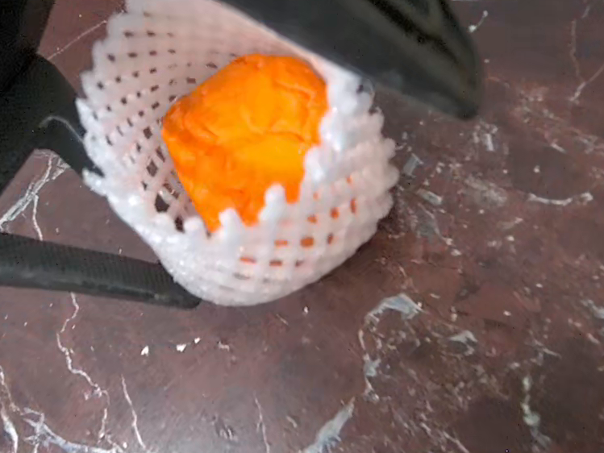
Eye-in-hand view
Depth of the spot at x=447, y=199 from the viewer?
Approx. 7.0 inches
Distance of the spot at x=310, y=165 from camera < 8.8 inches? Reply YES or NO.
YES
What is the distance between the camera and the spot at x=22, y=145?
Approx. 5.4 inches
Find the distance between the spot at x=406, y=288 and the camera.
Approx. 6.9 inches
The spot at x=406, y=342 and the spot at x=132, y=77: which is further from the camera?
The spot at x=406, y=342
